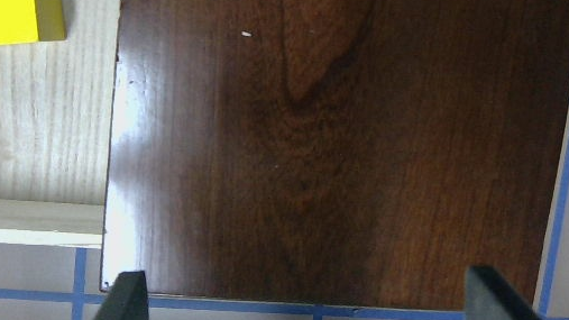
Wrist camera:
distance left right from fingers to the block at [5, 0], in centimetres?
16.3 centimetres to the left
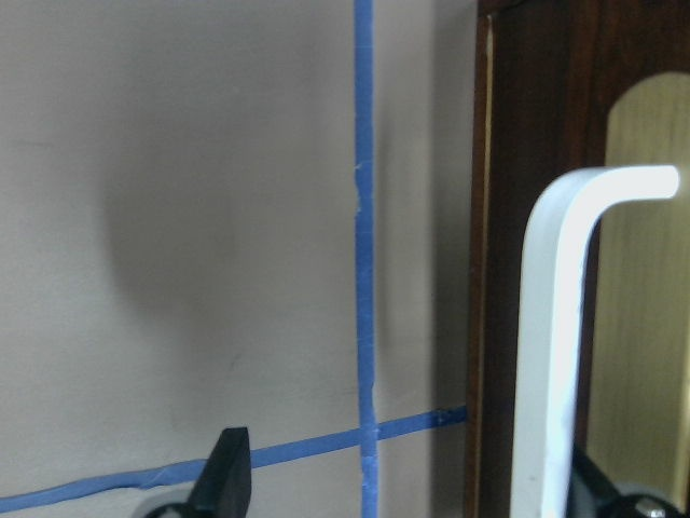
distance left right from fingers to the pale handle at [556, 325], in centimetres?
4.2 centimetres to the right
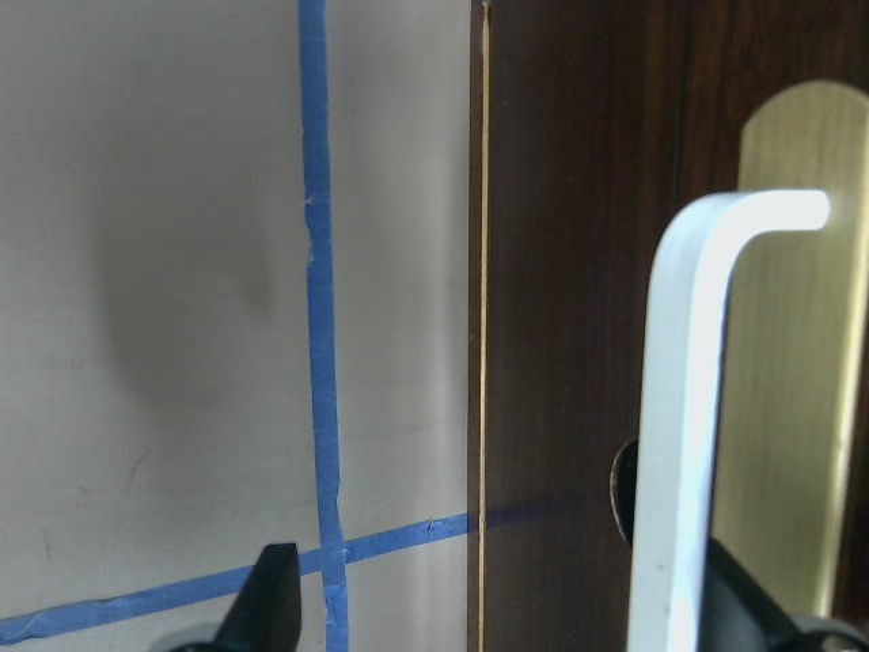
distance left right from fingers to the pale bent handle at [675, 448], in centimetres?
3.2 centimetres to the right
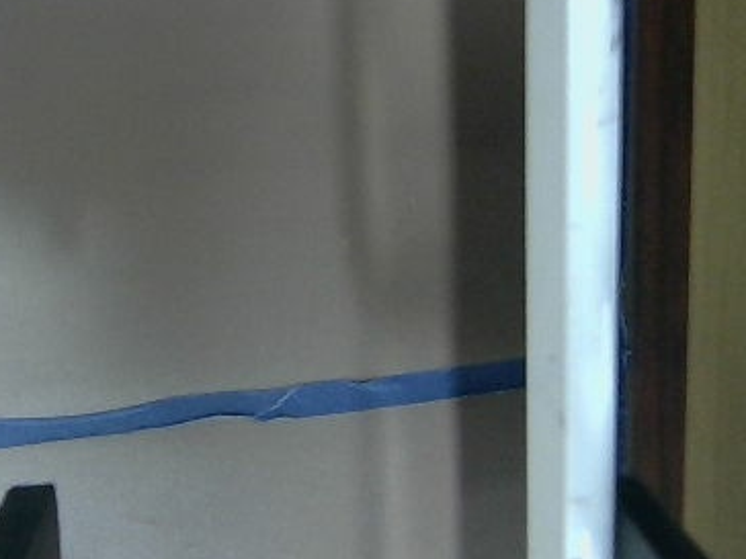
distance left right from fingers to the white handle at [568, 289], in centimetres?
2.9 centimetres to the right
